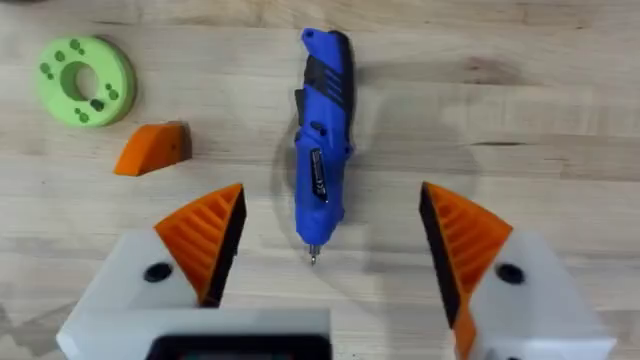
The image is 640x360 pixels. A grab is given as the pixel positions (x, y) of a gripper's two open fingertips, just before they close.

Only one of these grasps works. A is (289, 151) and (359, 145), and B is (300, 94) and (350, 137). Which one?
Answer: A

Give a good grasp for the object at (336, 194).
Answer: [[285, 150], [363, 151]]

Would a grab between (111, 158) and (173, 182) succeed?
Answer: Yes

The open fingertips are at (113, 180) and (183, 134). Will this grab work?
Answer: Yes

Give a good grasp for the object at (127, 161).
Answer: [[148, 118], [152, 184]]

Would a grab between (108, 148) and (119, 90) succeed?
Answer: No

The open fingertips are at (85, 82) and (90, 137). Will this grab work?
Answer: Yes

